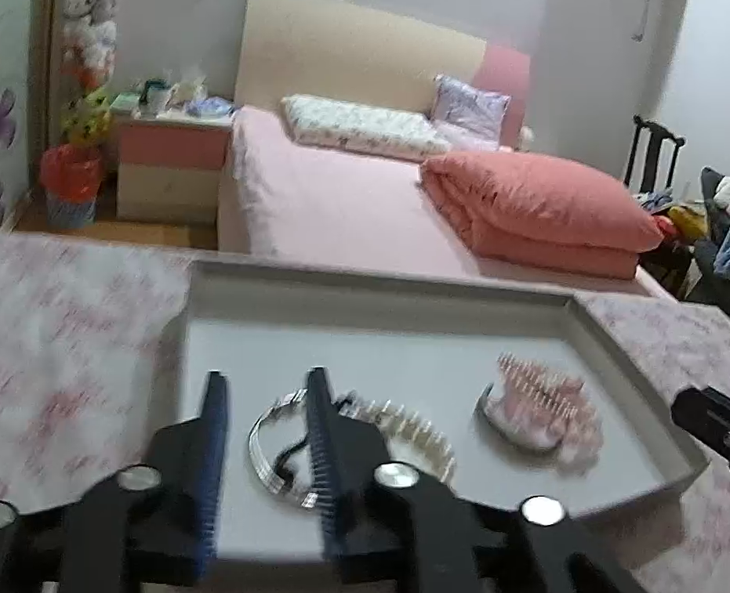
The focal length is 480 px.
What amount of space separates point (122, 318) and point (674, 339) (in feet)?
1.83

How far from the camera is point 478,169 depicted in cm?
133.9

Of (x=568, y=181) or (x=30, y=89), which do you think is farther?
(x=30, y=89)

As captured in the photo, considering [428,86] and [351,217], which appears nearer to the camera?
[351,217]

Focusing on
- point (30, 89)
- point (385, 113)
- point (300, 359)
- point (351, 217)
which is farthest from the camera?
point (385, 113)

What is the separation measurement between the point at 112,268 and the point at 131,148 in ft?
5.43

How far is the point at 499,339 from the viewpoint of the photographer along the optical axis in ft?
1.24

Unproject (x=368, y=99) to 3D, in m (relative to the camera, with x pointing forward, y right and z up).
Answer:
(2.127, 0.043, 0.911)

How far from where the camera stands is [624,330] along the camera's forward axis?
463mm

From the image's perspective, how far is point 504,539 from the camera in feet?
0.23

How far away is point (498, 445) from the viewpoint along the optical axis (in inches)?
10.94

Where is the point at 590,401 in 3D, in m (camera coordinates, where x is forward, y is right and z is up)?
(0.319, 0.165, -0.076)

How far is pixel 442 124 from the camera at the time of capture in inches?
84.10

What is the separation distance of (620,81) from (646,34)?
16.55 inches

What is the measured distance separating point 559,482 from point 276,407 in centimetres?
17.7

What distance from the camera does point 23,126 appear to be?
1513mm

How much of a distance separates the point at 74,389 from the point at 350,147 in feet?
5.55

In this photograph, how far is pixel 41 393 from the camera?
21.1 centimetres

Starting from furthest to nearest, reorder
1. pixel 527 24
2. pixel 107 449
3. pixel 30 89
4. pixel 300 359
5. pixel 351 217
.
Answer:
pixel 527 24, pixel 30 89, pixel 351 217, pixel 300 359, pixel 107 449

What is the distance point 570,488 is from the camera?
0.26 m

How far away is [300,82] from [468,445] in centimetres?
204.2

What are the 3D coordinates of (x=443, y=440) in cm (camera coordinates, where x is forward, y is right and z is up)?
(26.0, 4.6, -8.0)

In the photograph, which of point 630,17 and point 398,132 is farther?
point 630,17
